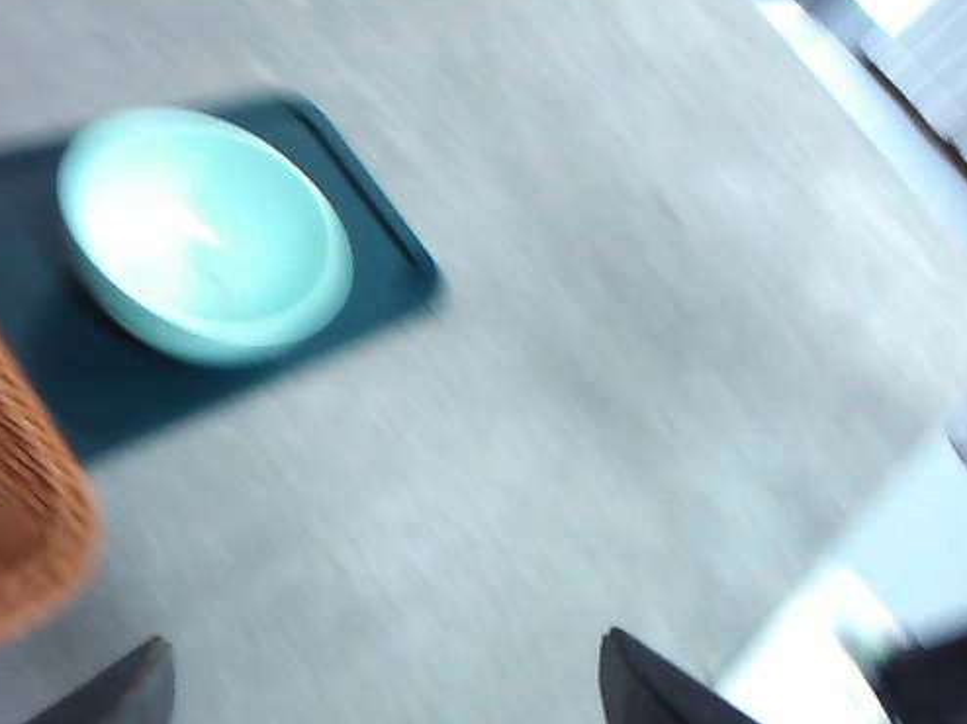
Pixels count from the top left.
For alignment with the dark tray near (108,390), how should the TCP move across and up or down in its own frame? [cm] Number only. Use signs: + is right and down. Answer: (-12.5, 4.3)
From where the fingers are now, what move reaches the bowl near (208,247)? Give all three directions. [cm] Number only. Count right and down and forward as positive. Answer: (-9.3, -0.7, 35.3)
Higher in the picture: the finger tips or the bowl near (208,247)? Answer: the bowl near (208,247)
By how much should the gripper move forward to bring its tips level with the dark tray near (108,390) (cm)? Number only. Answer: 27.0
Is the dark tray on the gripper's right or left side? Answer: left
